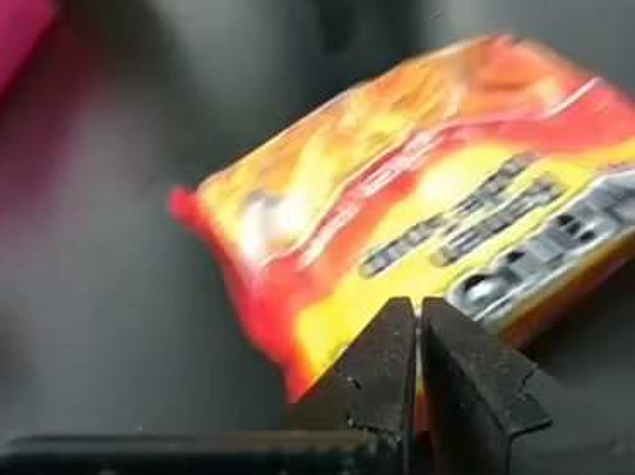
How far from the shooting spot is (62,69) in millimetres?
351

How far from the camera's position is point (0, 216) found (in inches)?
10.37

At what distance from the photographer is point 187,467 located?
0.119ft

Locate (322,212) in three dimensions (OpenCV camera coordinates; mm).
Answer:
(2, -7, 151)

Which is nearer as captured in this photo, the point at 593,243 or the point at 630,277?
the point at 593,243

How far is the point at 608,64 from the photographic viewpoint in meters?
0.213

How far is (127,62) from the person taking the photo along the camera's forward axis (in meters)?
0.333

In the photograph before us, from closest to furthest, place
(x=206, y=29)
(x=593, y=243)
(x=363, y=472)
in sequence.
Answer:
(x=363, y=472) < (x=593, y=243) < (x=206, y=29)

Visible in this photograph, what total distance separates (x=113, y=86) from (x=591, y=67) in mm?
248

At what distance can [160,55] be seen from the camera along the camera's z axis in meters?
0.328

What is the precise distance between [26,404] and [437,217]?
146 mm

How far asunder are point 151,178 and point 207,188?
8.4cm

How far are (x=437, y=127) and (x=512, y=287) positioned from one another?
0.195 ft

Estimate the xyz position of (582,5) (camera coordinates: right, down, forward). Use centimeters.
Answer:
(12.3, -10.8, 24.4)

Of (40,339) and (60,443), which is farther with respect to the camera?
(40,339)

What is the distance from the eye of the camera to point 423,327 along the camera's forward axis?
0.305 feet

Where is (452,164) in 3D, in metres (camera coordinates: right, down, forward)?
(0.037, -0.020, 0.147)

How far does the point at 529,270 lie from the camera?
120mm

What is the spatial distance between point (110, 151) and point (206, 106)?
5.0 centimetres

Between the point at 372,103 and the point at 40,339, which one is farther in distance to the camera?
the point at 40,339

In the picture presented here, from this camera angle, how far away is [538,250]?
0.402 feet

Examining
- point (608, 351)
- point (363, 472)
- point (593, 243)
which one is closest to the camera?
point (363, 472)

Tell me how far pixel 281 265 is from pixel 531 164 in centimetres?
7.0
